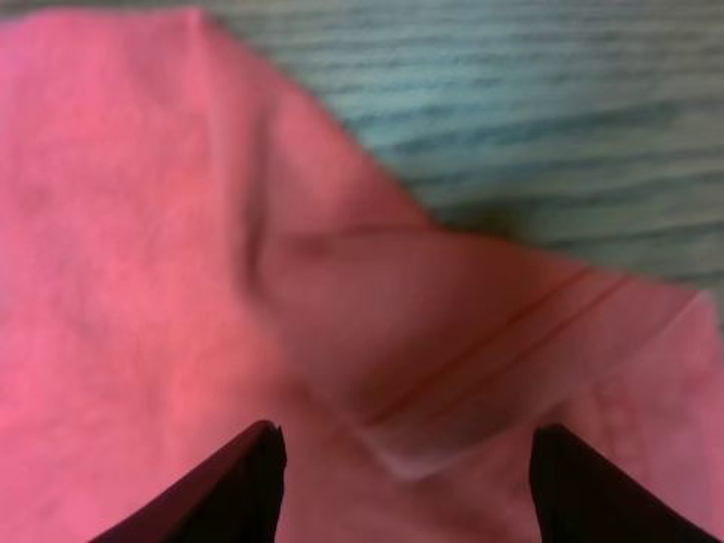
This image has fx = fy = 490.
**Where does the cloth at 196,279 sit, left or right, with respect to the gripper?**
left

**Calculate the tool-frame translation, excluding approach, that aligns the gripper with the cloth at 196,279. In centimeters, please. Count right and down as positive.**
[-5.0, -2.1]

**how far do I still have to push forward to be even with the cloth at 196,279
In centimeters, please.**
3.2

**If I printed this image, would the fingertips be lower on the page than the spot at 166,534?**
no

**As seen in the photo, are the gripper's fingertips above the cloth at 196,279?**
no

